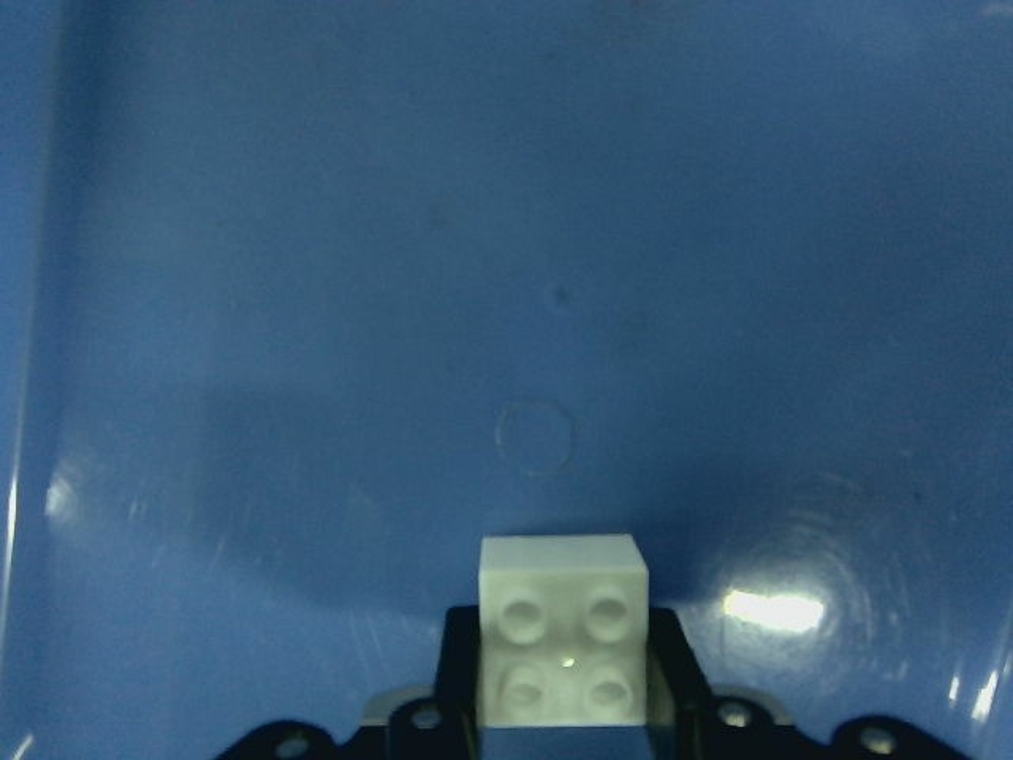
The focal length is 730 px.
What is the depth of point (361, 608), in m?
0.159
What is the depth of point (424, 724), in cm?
11.1
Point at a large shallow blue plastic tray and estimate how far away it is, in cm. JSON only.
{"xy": [377, 285], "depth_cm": 15.1}
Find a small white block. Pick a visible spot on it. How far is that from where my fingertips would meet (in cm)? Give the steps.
Where the fingertips would meet: pixel (567, 646), depth ≈ 16.0 cm
Small white block: pixel (561, 597), depth ≈ 14.0 cm
Forward = object depth - fingertip depth = 14.0 - 16.0 = -2.0 cm
Right of the fingertips ≈ -0.3 cm
Down from the fingertips ≈ -1.7 cm
Total distance = √(forward² + right² + down²) = √((-2.0)² + (-0.3)² + (-1.7)²) = 2.6 cm
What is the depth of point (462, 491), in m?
0.155
